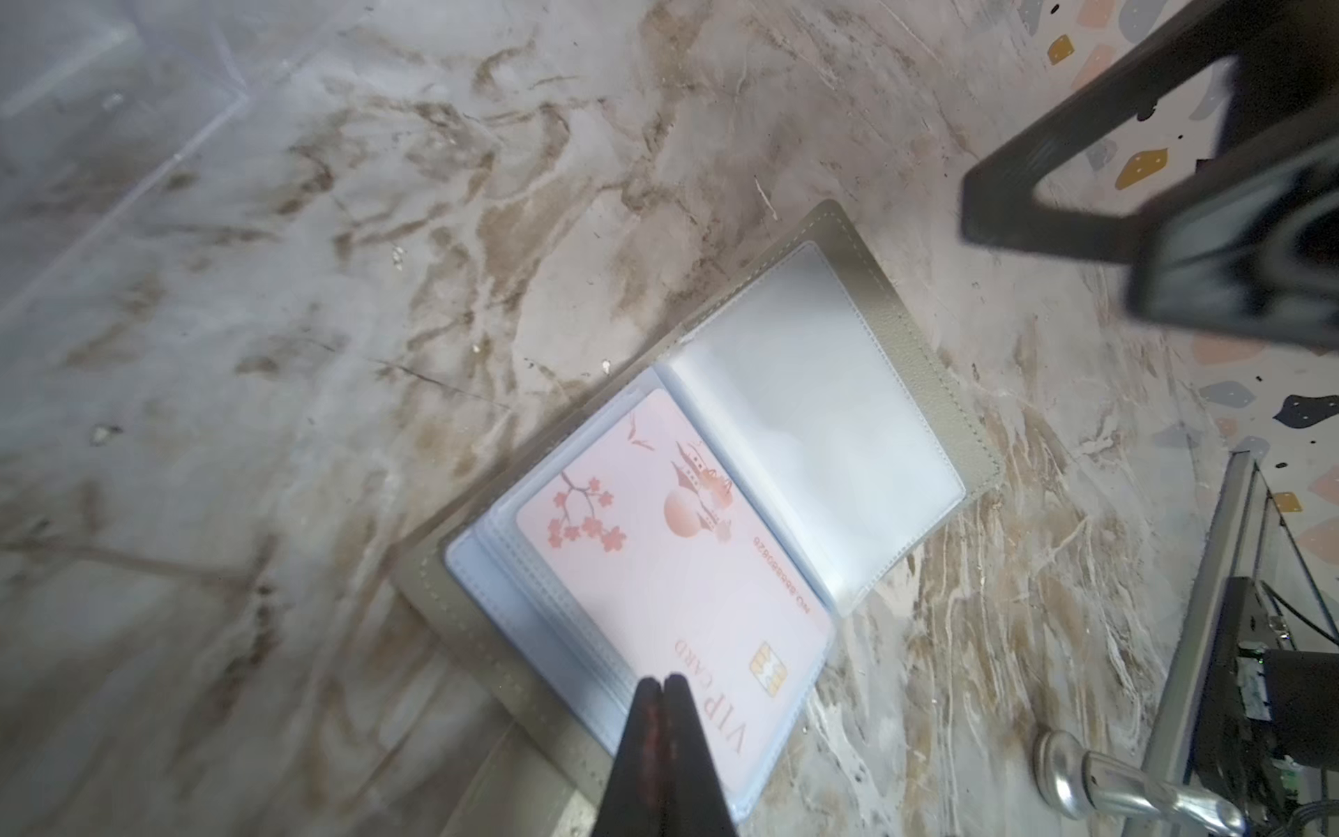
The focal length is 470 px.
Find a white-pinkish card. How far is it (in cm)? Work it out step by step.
Pixel: (662, 550)
Opposite edges: (585, 450), (790, 708)
Span in the image = sqrt((790 - 585)^2 + (708 - 450)^2) = 330 px
Real span: about 8.7 cm
Depth = focal length * real span / span in the image = 470 * 8.7 / 330 = 12.4 cm
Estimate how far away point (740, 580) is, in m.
0.130
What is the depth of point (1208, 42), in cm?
9.3
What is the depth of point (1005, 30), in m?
0.426
